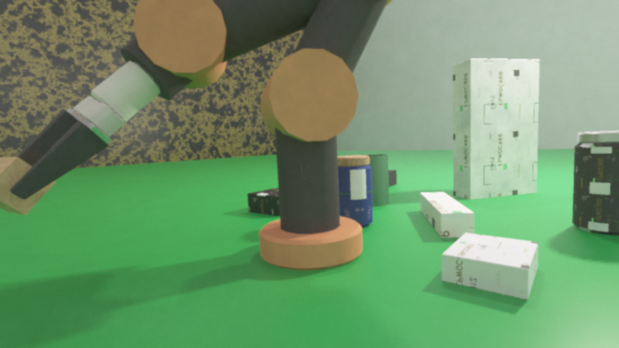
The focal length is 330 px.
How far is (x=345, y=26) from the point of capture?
0.377m

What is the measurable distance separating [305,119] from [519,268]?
9.69 inches

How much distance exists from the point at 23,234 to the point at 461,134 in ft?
2.953

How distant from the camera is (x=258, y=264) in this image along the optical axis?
39.6 cm

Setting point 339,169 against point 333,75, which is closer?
point 333,75

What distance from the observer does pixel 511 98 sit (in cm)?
72.9

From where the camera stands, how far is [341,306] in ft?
0.934

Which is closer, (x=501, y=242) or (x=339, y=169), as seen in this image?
(x=501, y=242)

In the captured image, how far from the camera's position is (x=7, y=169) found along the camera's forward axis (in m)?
0.327

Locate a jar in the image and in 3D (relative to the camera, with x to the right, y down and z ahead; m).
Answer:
(355, 188), at (0.073, 0.024, 0.522)

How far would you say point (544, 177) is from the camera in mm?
1028

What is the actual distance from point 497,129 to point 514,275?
0.535 m

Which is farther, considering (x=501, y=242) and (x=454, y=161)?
(x=454, y=161)

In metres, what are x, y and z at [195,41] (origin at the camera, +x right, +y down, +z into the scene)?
(-0.134, -0.156, 0.383)

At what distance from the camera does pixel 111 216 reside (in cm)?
72.8

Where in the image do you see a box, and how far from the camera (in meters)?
(447, 215), 0.460 meters

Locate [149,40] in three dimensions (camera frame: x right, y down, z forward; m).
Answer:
(-0.182, -0.152, 0.372)

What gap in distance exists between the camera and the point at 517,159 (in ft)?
2.447

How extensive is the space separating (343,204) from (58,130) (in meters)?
0.391
